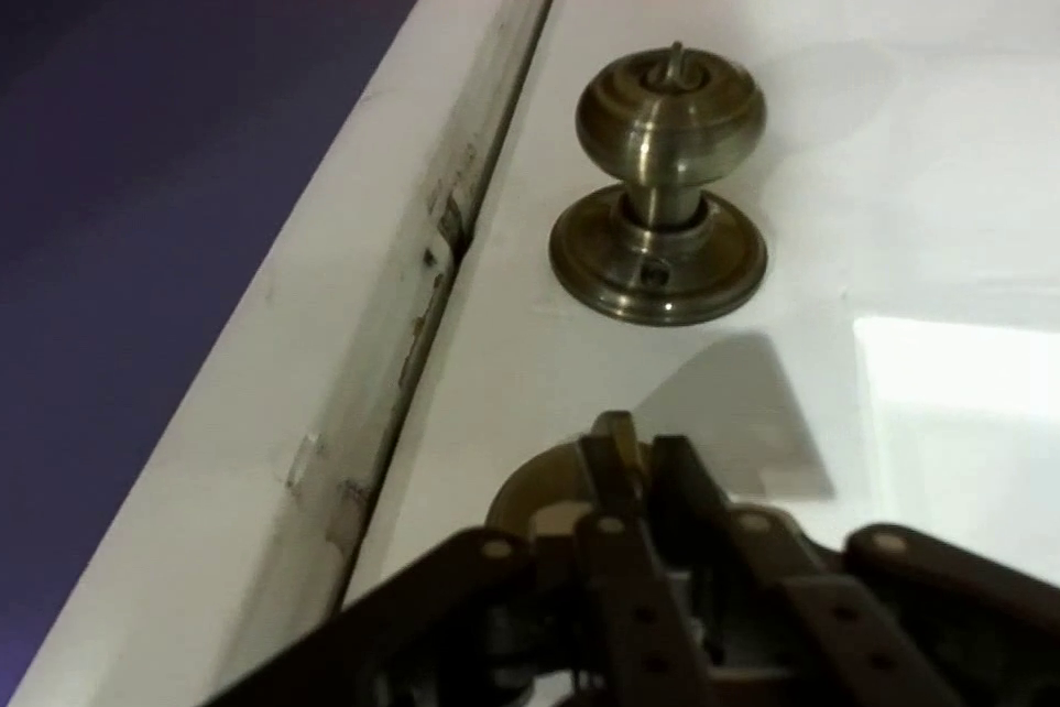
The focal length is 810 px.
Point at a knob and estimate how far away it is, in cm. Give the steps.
Pixel: (657, 251)
Endpoints: (656, 50), (658, 324)
Span in pixels = √((658 − 656)² + (324 − 50)²) = 274 px
True span ≈ 7.6 cm
Distance from the camera = focal length × true span ÷ span in pixels = 810 × 7.6 ÷ 274 = 22.5 cm
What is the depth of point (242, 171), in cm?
29.7
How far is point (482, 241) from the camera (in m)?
0.27
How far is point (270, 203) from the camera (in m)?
0.28
